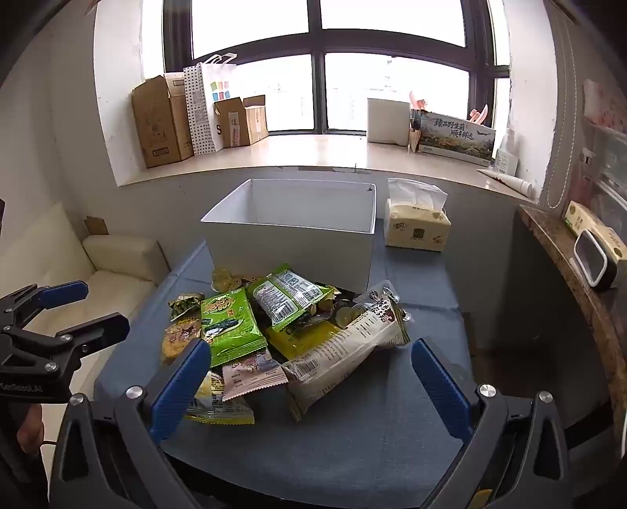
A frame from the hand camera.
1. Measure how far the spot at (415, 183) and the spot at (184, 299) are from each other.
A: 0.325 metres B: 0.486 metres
B
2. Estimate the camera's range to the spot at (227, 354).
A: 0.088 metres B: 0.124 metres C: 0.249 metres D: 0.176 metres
C
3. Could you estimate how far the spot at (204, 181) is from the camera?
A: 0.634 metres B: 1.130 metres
A
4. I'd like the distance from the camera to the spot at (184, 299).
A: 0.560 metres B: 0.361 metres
B
